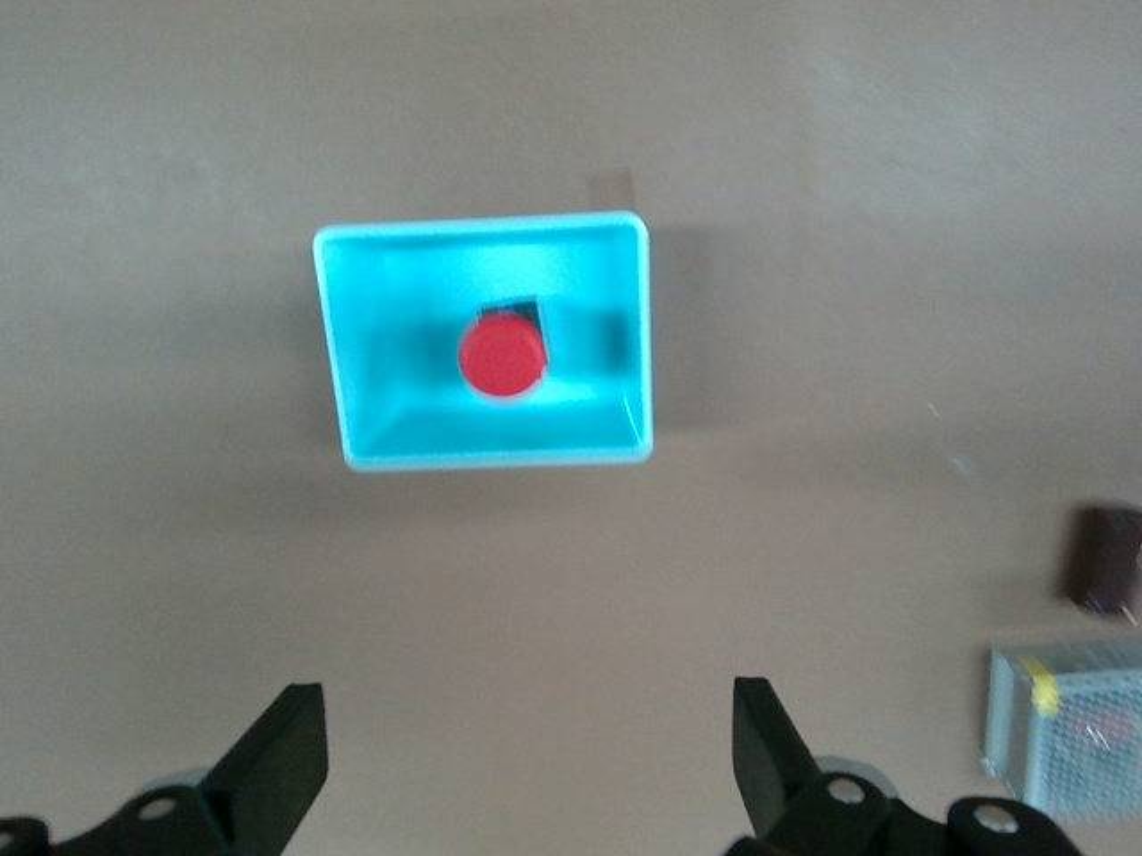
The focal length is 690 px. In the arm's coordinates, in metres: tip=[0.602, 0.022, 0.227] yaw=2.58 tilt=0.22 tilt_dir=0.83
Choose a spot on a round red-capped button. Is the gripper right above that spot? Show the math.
Round red-capped button: pixel (502, 346)
Spot straight below the gripper: (567, 459)
Offset right in the picture ≈ -0.026 m
Offset up in the picture ≈ 0.056 m
Picture right, in the arm's axes = (cos(yaw), sin(yaw)) = (cos(2.58), sin(2.58)) = (-0.846, 0.533)
Picture up, in the arm's axes = (-sin(yaw), cos(yaw)) = (-0.533, -0.846)
Move = offset right × picture right + offset up × picture up = -0.026 × (-0.846, 0.533) + 0.056 × (-0.533, -0.846) = (-0.008, -0.061) m
New position = tip + move = (0.602, 0.022) + (-0.008, -0.061) = (0.594, -0.039) m
Length of the move = √((-0.008)² + (-0.061)²) = 0.062 m
Lined up (within 0.02 m)? 0.062 ≥ 0.02, so no
